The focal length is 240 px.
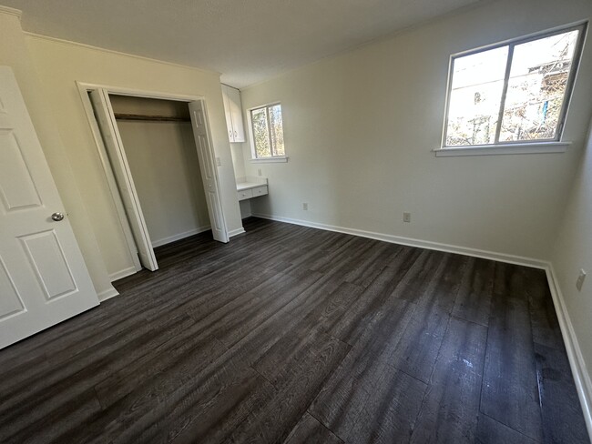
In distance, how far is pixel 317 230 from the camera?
4.11 metres

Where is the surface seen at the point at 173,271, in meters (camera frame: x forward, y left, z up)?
(3.00, 1.56, -0.63)

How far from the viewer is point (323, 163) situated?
381 centimetres

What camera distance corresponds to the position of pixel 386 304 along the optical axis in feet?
6.88

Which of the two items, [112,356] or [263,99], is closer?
[112,356]

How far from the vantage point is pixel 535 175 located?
90.2 inches

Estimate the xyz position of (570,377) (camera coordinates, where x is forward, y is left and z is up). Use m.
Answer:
(1.38, -1.60, -0.91)

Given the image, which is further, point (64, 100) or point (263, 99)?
point (263, 99)

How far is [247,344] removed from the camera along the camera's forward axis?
179 cm

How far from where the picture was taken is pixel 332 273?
268 cm

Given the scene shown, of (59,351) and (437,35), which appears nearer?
(59,351)

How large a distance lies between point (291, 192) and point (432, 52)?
274 centimetres

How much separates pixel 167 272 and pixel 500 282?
3.68m

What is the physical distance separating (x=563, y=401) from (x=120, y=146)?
13.3 feet

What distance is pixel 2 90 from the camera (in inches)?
69.0

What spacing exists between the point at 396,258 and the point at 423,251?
418 mm

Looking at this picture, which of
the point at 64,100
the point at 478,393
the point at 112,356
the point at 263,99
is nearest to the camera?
the point at 478,393

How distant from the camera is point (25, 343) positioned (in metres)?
1.97

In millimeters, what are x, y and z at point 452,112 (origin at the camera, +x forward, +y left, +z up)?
(2633, -1747, 1227)

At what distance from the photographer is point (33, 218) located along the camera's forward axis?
197 centimetres

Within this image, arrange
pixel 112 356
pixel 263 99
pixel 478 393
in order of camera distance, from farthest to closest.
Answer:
1. pixel 263 99
2. pixel 112 356
3. pixel 478 393

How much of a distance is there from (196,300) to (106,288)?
106 cm

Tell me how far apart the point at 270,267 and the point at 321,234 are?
1.30 metres
